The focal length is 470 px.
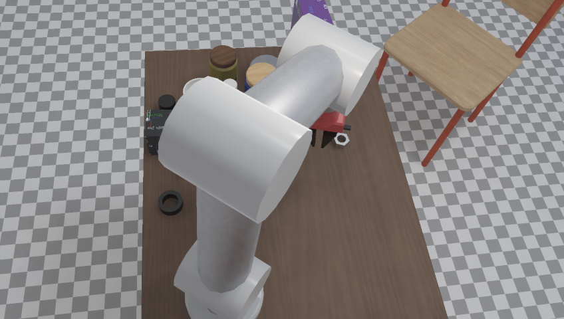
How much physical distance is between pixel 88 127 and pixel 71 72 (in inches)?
13.28

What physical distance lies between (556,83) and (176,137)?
8.563 feet

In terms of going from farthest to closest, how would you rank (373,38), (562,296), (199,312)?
(373,38) > (562,296) > (199,312)

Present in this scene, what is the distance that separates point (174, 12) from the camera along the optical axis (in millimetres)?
2532

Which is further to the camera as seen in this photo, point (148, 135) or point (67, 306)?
point (67, 306)

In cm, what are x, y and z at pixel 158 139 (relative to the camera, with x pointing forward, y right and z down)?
(98.4, -25.6, -4.2)

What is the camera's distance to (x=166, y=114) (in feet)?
3.291

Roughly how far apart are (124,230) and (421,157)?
4.417 ft

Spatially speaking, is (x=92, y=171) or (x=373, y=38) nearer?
(x=92, y=171)

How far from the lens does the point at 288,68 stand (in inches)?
22.80

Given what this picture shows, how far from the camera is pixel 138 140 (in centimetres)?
211.5

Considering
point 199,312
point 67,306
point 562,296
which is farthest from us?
point 562,296

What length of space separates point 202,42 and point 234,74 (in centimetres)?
144.8

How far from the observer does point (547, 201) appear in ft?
7.028

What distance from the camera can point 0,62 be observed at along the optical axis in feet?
7.440

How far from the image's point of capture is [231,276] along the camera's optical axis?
677 millimetres

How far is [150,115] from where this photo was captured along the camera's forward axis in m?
0.999

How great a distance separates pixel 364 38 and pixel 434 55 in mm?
720

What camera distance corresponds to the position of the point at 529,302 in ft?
6.216

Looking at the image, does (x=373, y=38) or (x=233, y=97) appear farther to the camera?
(x=373, y=38)

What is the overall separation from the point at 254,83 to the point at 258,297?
1.416 ft

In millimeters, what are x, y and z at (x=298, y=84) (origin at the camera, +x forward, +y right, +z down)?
(553, 19, -88)

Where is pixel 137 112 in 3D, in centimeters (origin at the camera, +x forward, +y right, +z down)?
(219.0, -66.7, -21.6)
